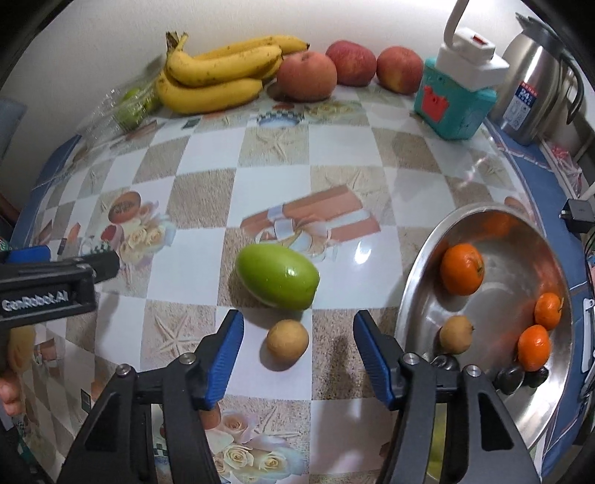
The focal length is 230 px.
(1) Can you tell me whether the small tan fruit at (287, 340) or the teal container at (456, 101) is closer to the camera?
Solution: The small tan fruit.
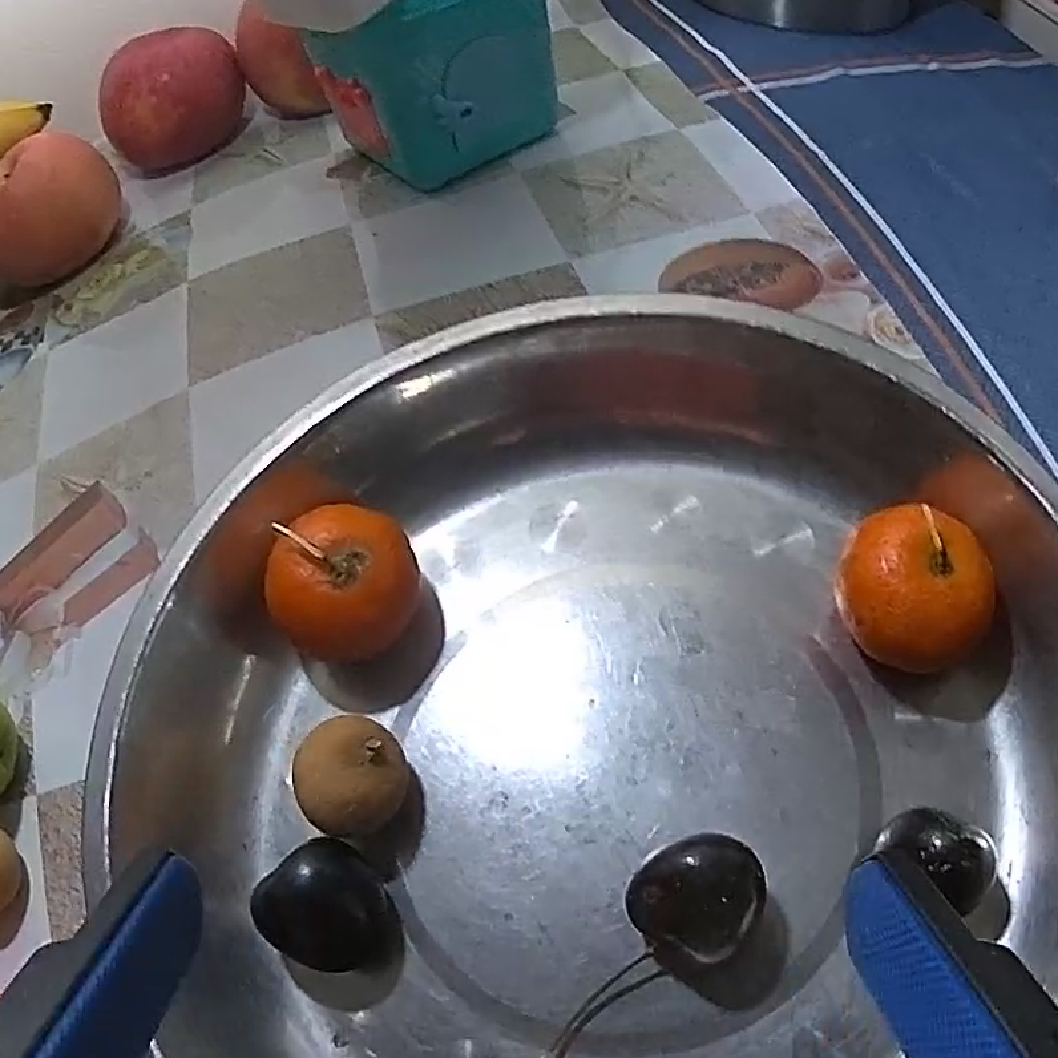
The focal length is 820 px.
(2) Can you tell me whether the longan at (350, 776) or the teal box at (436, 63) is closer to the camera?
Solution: The longan.
